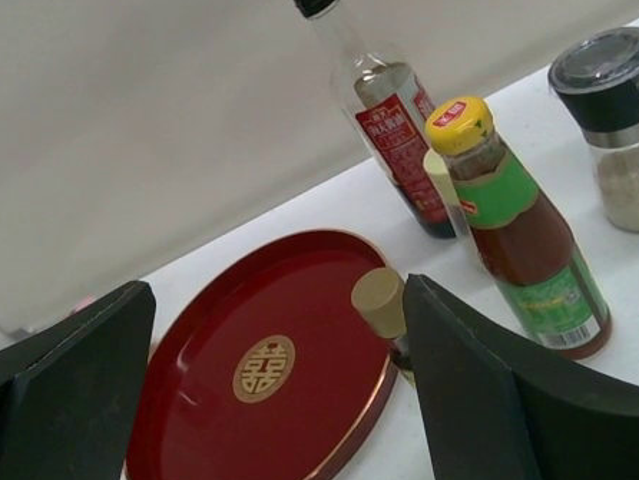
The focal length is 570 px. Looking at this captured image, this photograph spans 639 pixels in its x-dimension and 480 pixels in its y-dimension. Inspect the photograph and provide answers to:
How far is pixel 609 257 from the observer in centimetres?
40.5

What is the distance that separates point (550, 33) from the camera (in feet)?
2.011

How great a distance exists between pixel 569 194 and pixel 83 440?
0.446 m

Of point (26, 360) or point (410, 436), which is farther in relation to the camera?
point (410, 436)

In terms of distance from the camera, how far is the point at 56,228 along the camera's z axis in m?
0.803

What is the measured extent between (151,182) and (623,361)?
59.2cm

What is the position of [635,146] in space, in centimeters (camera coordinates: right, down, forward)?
(19.9, -5.9, 35.8)

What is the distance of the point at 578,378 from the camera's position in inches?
3.21

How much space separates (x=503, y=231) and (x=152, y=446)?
0.397 m

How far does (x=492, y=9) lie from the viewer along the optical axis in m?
0.594

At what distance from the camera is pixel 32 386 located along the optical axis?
8.2cm

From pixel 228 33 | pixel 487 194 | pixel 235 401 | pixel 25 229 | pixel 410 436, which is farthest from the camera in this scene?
pixel 25 229

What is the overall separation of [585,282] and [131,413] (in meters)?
0.285

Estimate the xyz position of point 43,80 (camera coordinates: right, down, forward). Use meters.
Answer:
(-0.327, -0.188, 0.644)

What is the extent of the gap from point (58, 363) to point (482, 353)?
6.9 centimetres

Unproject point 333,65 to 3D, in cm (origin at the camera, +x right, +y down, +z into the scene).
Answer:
(1.0, -13.6, 43.4)

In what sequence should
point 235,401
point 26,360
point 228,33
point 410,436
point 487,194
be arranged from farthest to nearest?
point 228,33
point 235,401
point 410,436
point 487,194
point 26,360

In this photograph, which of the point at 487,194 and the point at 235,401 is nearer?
the point at 487,194

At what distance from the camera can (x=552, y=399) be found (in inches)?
2.76

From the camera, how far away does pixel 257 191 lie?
0.759 metres

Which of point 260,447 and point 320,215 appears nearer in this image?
point 260,447

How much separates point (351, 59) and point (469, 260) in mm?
191

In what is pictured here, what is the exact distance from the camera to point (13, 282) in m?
0.884
